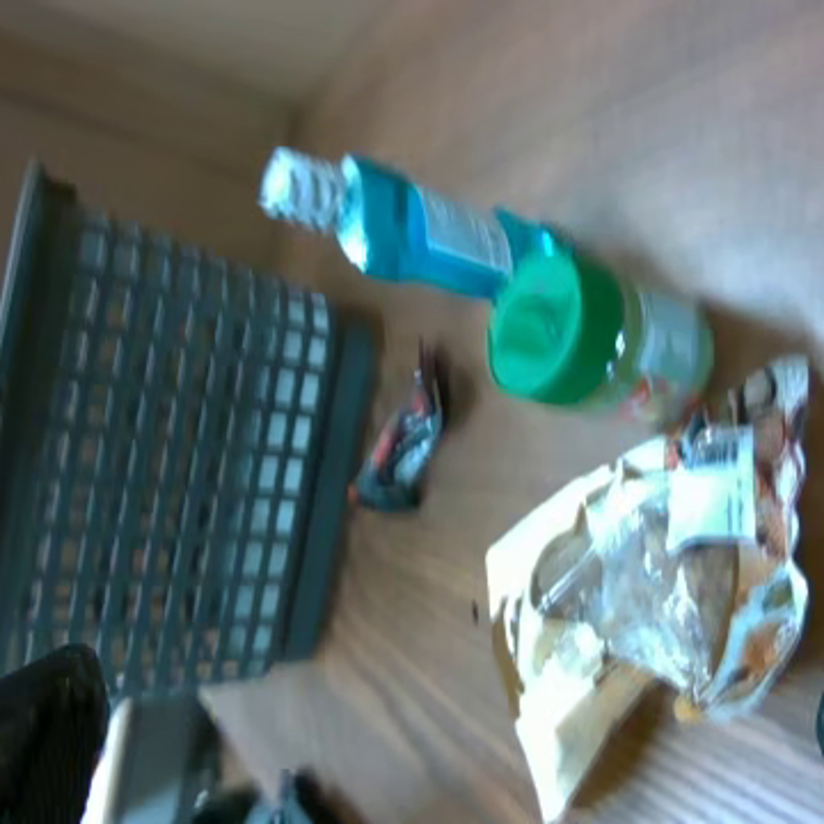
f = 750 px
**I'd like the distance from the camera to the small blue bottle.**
approximately 15.0 inches

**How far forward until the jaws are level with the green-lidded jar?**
approximately 8.2 inches

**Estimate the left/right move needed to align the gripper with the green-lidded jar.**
2.1 inches to the right

